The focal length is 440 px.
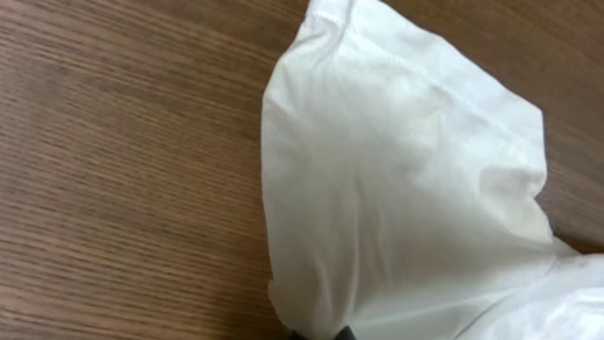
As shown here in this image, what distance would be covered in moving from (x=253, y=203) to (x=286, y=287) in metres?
0.045

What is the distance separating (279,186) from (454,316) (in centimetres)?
12.3

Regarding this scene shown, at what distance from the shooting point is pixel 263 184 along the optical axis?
0.202 metres

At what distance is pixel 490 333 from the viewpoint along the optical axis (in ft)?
0.802

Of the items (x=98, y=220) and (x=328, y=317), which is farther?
(x=328, y=317)

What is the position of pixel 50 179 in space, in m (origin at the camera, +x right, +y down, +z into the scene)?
(-0.097, 0.004, 0.174)

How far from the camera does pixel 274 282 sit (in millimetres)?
210

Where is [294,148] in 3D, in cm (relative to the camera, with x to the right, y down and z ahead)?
(-0.3, -1.0, 20.4)

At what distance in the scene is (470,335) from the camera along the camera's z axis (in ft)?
0.786

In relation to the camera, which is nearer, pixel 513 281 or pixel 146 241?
pixel 146 241

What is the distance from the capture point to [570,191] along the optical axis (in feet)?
0.866

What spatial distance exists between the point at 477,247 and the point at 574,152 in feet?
0.301

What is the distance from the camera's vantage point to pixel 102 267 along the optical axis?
0.184m

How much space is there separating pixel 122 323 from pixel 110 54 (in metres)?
0.111

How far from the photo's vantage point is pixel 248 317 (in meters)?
0.207

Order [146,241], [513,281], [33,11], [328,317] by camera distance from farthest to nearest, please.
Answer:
[513,281]
[328,317]
[146,241]
[33,11]

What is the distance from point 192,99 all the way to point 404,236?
122 millimetres

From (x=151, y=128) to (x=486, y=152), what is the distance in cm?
16.7

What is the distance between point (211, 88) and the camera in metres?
0.188

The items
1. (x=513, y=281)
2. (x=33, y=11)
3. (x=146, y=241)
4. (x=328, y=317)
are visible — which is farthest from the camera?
(x=513, y=281)

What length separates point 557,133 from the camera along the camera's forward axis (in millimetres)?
253

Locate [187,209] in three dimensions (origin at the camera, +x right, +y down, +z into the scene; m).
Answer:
(-0.049, 0.017, 0.191)

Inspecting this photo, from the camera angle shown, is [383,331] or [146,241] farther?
[383,331]
